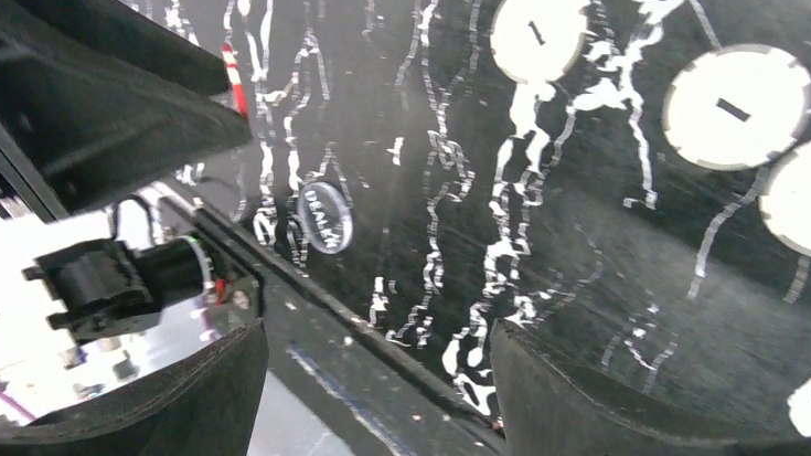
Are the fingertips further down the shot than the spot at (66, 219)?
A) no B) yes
B
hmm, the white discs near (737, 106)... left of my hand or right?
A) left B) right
B
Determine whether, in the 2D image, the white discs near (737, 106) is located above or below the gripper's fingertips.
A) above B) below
A
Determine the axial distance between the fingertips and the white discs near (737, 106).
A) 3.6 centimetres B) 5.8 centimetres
B
